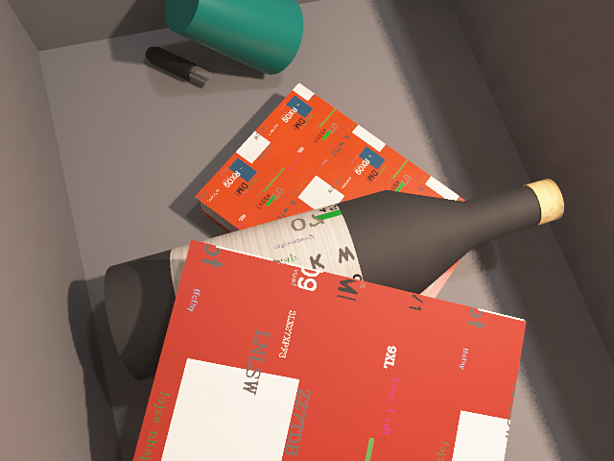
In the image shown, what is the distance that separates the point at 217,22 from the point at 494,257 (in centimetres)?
28.5

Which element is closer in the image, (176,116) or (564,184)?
(564,184)

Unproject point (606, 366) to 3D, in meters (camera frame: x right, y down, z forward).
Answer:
(0.241, 0.109, 0.440)

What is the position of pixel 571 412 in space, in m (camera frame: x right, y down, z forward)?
(0.205, 0.141, 0.426)

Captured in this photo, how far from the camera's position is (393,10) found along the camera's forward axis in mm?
535

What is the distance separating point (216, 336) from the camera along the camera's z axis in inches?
12.55

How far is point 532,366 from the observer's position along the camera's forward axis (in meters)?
0.436

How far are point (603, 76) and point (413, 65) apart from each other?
186 millimetres

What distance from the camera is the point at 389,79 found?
51.0 centimetres

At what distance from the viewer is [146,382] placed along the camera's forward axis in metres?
0.415

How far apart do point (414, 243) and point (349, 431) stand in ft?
0.388

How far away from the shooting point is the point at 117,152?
47.0 cm

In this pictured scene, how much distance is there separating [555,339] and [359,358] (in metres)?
0.203

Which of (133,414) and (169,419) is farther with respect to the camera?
(133,414)

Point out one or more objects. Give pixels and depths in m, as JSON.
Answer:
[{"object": "plug", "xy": [177, 65], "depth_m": 0.483}]

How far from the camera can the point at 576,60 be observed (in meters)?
0.391

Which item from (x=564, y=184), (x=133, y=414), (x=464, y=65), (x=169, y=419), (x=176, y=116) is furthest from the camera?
(x=464, y=65)

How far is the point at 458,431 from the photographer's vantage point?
1.118 ft
